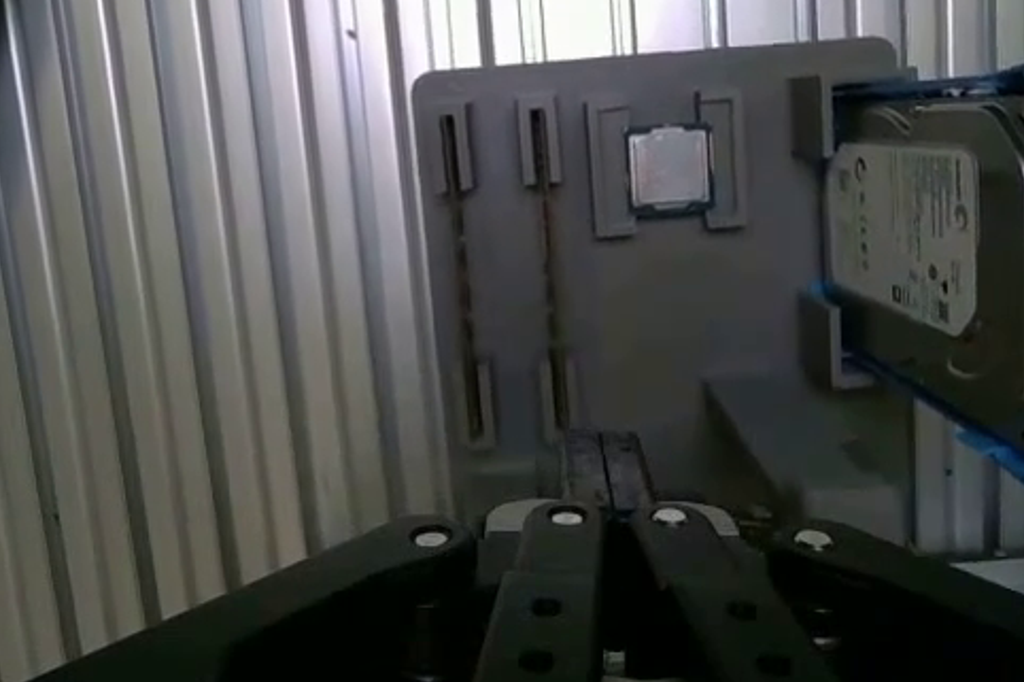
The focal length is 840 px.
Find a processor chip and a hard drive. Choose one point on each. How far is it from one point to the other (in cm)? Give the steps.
Processor chip: at (663, 166), depth ≈ 34.7 cm
Hard drive: at (940, 268), depth ≈ 26.6 cm
Gap in the image plane ≈ 8.5 cm
Depth gap = 34.7 - 26.6 = 8.1 cm
Straight-line distance = √(gap in the image plane² + depth gap²) = √(8.5² + 8.1²) = 11.7 cm
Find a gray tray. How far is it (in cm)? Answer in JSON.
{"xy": [748, 324], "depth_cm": 36.8}
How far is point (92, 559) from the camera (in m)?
0.387
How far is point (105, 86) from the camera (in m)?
0.358
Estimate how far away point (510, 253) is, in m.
0.362
